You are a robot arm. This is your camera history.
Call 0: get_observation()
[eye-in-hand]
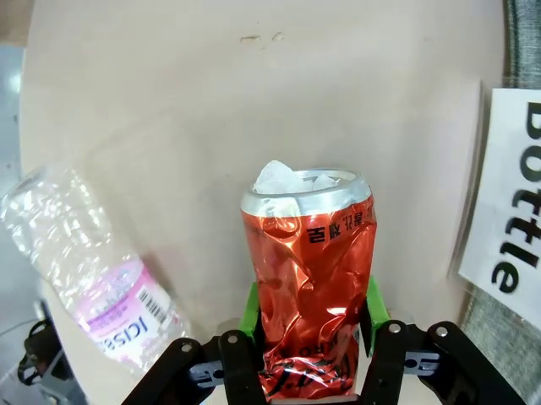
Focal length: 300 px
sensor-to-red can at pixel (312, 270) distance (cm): 11
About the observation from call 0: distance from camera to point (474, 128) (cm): 14
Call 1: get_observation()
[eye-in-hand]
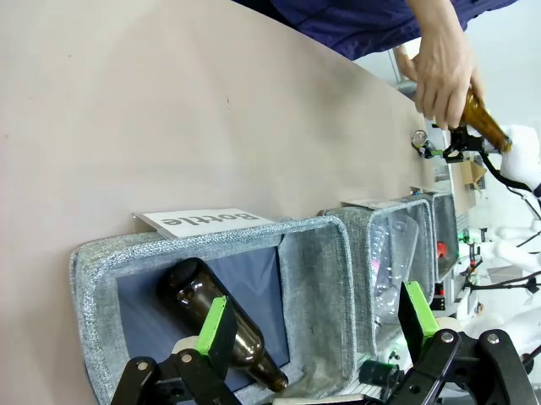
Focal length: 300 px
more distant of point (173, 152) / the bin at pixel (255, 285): bin at pixel (255, 285)
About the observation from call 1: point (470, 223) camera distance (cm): 249
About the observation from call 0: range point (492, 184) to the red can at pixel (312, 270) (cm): 11
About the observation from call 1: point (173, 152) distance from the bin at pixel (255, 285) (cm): 18
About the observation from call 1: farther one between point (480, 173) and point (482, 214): point (482, 214)
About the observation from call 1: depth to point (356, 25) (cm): 52
